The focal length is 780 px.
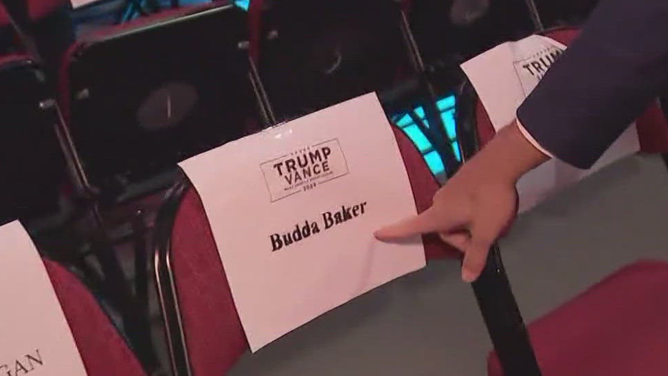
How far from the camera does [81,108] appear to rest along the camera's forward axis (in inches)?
70.3

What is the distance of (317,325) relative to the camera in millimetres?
2079

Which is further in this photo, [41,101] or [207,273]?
[41,101]

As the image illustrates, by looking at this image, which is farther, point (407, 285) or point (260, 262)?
point (407, 285)

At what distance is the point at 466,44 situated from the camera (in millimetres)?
2470

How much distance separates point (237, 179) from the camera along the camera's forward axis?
1.03 metres

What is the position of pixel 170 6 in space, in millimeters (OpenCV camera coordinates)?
(-636, -702, 3093)

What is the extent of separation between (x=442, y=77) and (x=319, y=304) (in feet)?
4.67

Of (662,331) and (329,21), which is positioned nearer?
(662,331)

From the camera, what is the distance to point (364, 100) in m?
1.15

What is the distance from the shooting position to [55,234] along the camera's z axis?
1938 mm

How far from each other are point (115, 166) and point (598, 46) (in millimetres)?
1345

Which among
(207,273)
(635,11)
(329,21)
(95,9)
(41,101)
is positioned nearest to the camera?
(635,11)

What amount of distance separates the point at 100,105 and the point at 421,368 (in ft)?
3.22

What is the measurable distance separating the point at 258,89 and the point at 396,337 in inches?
28.8

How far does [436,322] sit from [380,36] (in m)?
0.81

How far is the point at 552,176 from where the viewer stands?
1.38 m

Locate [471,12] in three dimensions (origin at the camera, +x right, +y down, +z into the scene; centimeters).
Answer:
(42, -53, 243)

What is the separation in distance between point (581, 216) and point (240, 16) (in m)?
1.22

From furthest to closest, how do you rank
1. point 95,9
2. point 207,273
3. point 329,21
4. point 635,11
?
point 95,9 → point 329,21 → point 207,273 → point 635,11

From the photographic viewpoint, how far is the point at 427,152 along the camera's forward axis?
8.57 feet

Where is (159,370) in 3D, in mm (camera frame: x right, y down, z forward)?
(-427, 445, 1887)

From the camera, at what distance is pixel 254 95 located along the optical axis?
204cm
